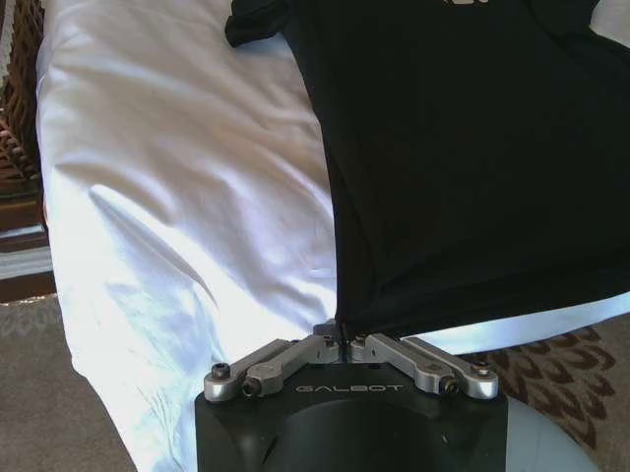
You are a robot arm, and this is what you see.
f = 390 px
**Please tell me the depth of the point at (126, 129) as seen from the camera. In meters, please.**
Depth: 0.289 m.

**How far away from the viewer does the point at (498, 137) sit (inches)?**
Approximately 15.0 in.

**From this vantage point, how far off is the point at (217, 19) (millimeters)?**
It's about 420 mm away.

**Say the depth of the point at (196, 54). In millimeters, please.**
Its depth is about 377 mm.

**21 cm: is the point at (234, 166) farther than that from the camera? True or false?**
True

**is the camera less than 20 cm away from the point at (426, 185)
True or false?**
False

